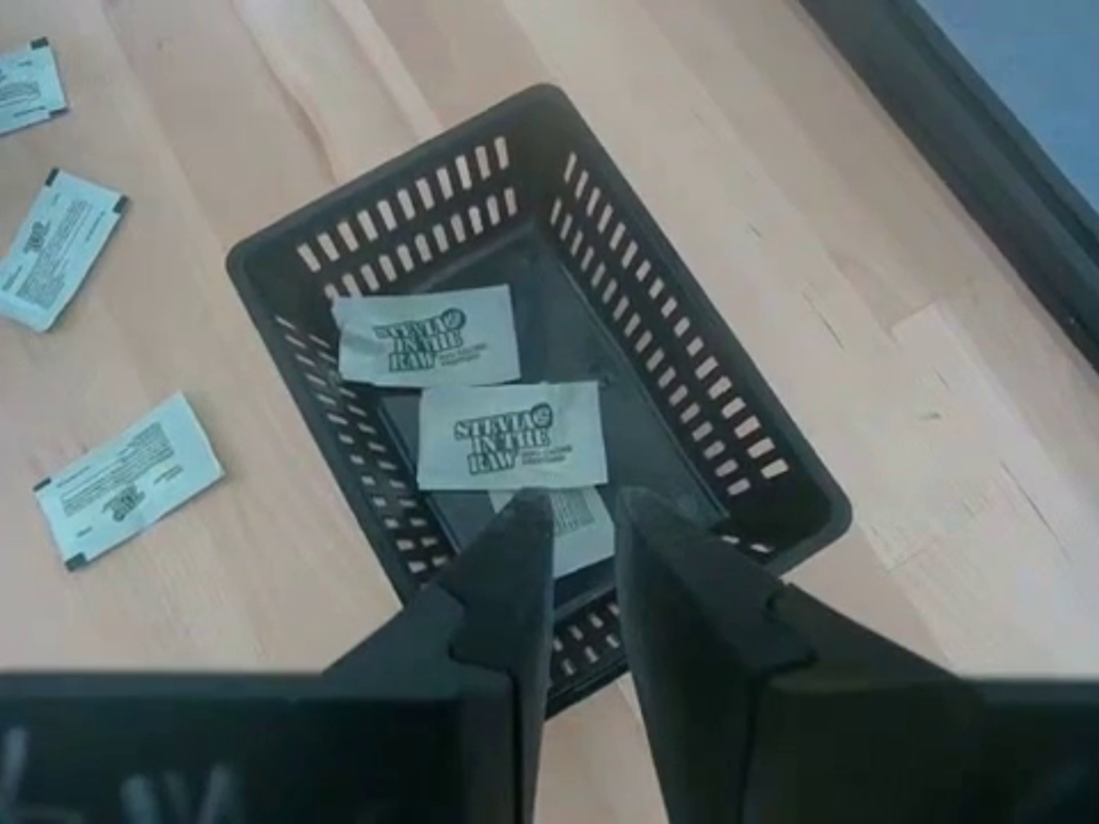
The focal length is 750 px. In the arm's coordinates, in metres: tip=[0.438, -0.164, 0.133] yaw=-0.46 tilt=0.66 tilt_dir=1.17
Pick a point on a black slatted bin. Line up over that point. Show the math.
Black slatted bin: at (507, 204)
Going straight down, the gripper lands at: (553, 594)
Error right in the image: about -0.015 m
Error up in the image: about 0.129 m
Image right, in the arm's axes = (cos(yaw), sin(yaw)) = (cos(-0.46), sin(-0.46)) = (0.896, -0.444)
Image up, in the arm's axes = (-sin(yaw), cos(yaw)) = (0.444, 0.896)
Move = error right * image right + error up * image up = -0.015 * (0.896, -0.444) + 0.129 * (0.444, 0.896) = (0.044, 0.122) m
Target = tip + move = (0.438, -0.164) + (0.044, 0.122) = (0.482, -0.042) m
Distance to move = sqrt(0.044^2 + 0.122^2) = 0.130 m
Lined up to begin with (within 0.02 m)? 0.130 >= 0.02, so no
